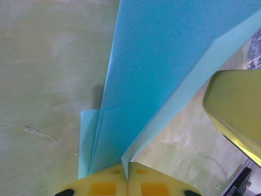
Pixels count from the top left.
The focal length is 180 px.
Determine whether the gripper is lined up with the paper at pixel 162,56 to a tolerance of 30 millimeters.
no
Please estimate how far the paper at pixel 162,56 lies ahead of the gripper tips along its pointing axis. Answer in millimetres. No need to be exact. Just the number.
15
